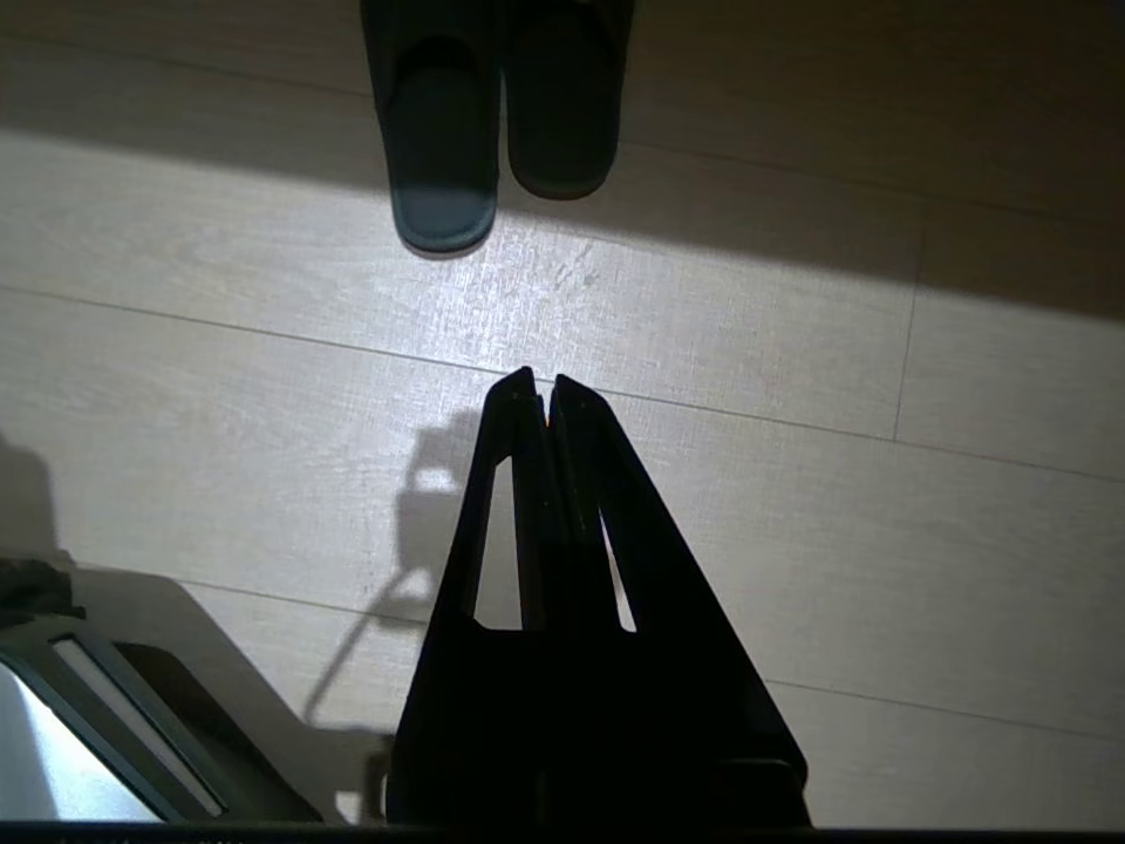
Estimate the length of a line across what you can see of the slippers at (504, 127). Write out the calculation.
True size ~ 18.1 cm
Edges: (380, 127), (620, 127)
Size in the image = 620 - 380 = 240 px
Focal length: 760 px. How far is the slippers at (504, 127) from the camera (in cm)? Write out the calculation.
Distance from the camera = focal length * true size / size in the image = 760 * 18.1 / 240 = 57.3 cm
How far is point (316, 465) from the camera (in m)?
0.574
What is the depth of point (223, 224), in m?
0.583
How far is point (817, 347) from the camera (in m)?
0.581
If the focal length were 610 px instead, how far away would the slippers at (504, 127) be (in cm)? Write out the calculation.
Distance from the camera = focal length * true size / size in the image = 610 * 18.1 / 240 = 46.0 cm
